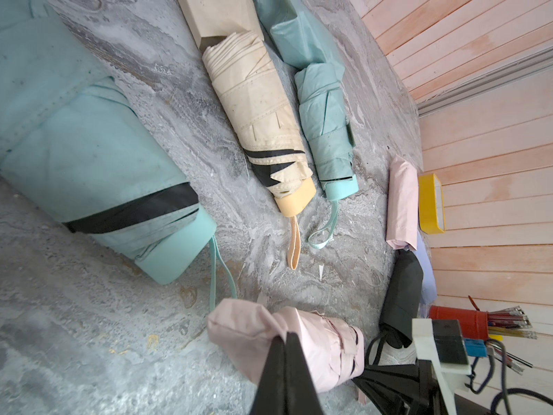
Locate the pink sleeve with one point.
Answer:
[243,323]

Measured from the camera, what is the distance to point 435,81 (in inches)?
26.92

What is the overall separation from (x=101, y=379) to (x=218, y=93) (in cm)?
20.0

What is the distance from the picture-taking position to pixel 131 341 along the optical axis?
0.487 ft

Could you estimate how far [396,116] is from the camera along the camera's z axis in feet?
1.869

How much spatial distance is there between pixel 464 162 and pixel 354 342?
2.390 feet

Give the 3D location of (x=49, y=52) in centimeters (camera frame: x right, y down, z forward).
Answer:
(-10.4, -6.7, 11.2)

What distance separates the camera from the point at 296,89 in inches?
11.79

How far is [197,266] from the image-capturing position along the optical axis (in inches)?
7.19

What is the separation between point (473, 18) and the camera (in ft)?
1.675

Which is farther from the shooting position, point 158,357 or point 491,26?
point 491,26

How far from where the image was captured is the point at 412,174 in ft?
1.509

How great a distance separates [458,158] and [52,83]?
905 millimetres

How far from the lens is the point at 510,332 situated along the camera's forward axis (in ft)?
1.556

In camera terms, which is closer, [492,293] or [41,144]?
[41,144]

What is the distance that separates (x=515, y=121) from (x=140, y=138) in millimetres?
905

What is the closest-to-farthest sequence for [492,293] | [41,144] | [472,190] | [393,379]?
[41,144], [393,379], [492,293], [472,190]

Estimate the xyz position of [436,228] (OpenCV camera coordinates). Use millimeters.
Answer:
(417, 52, 590)
